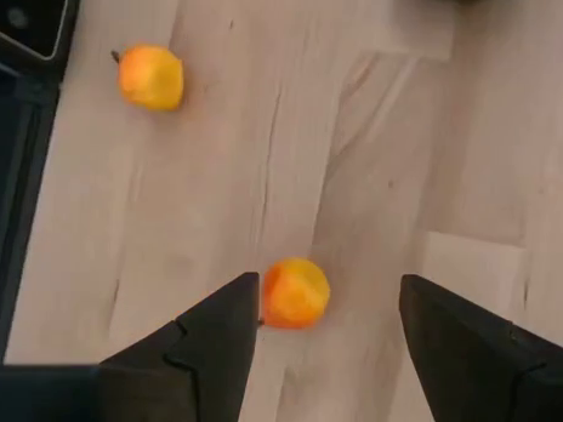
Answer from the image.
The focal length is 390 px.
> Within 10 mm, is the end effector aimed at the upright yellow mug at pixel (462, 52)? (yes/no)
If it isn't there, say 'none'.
none
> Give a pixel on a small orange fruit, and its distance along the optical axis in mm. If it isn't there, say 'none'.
(294, 292), 156 mm
